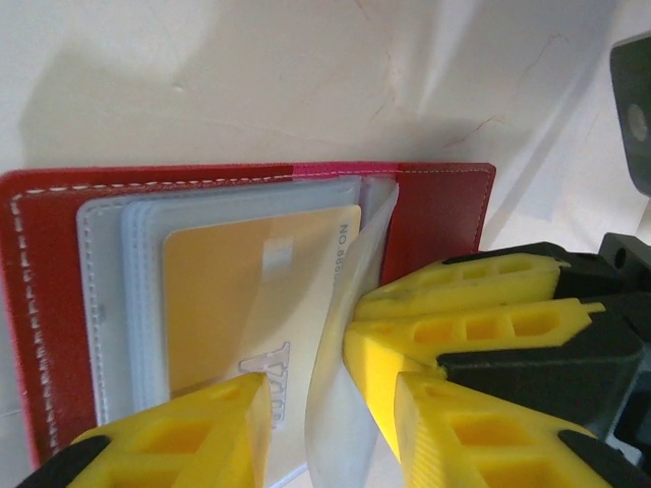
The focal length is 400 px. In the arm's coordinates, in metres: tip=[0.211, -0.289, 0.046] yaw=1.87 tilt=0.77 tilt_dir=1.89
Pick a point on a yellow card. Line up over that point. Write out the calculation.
Yellow card: pixel (234, 295)
Spot straight below the gripper: (285, 356)
Offset right in the picture ≈ -0.011 m
Offset up in the picture ≈ 0.024 m
Picture right, in the arm's axes = (cos(yaw), sin(yaw)) = (cos(1.87), sin(1.87)) = (-0.295, 0.956)
Picture up, in the arm's axes = (-sin(yaw), cos(yaw)) = (-0.956, -0.295)
Move = offset right × picture right + offset up × picture up = -0.011 × (-0.295, 0.956) + 0.024 × (-0.956, -0.295) = (-0.020, -0.018) m
Target = tip + move = (0.211, -0.289) + (-0.020, -0.018) = (0.191, -0.307) m
Length of the move = √((-0.020)² + (-0.018)²) = 0.027 m
Already lined up (within 0.02 m)? 0.027 ≥ 0.02, so no
